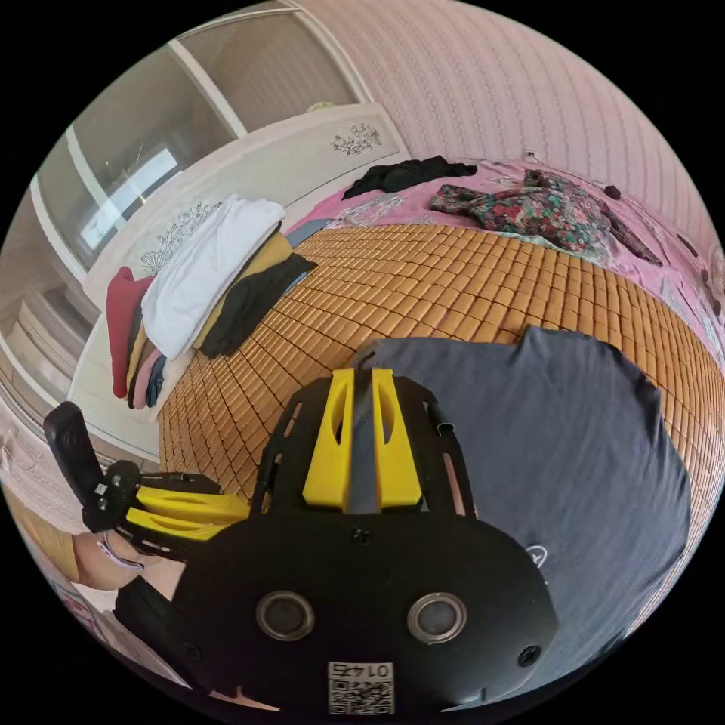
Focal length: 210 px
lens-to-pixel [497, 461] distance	143 millimetres
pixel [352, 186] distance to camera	780 millimetres
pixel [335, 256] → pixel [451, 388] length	404 millimetres
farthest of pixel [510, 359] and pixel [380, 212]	Pixel [380, 212]
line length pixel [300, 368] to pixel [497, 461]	253 millimetres
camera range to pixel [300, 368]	285 millimetres
